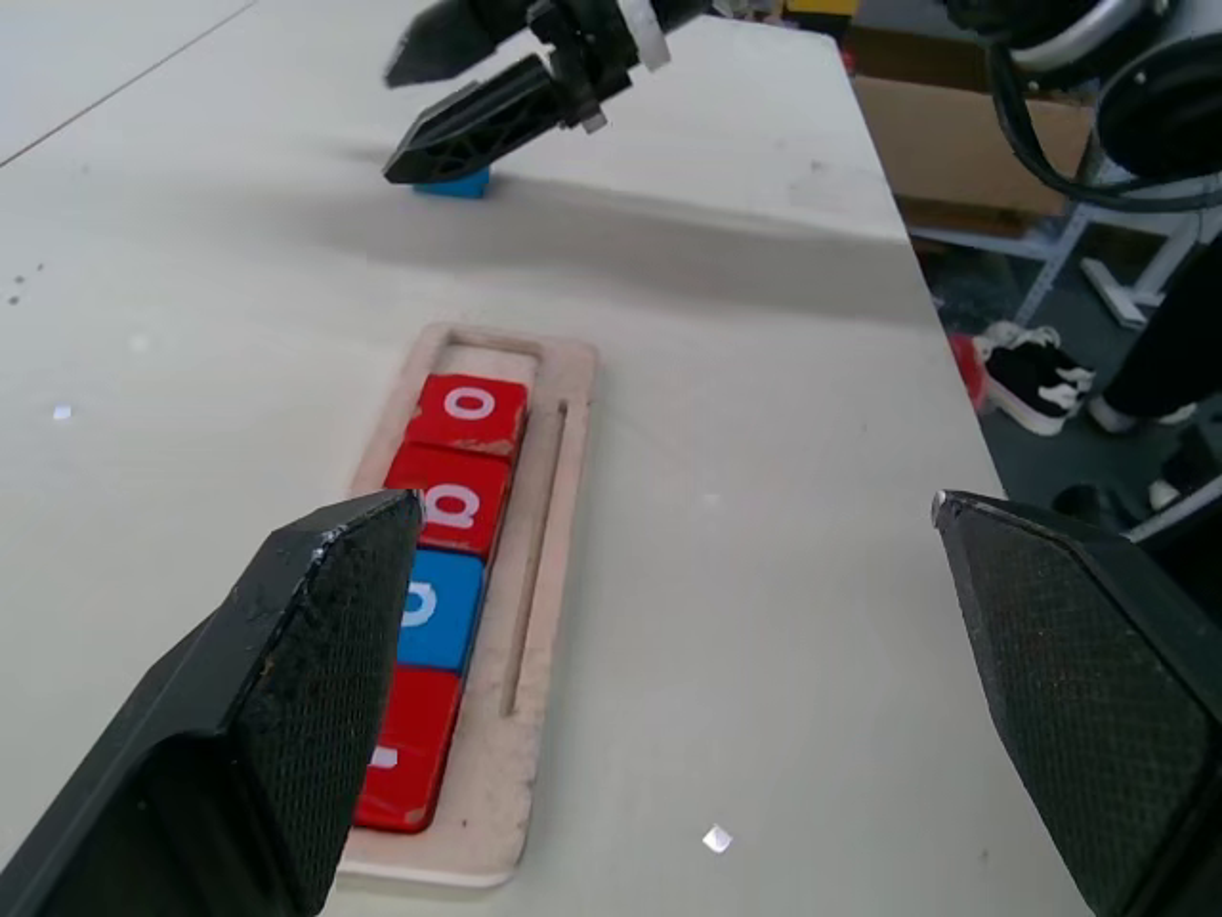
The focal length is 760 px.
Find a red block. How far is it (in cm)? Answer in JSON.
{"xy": [405, 772], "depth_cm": 14.7}
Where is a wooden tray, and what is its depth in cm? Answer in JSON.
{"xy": [472, 841], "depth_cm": 14.3}
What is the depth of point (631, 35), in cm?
27.1
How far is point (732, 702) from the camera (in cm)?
17.6
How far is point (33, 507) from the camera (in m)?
0.19
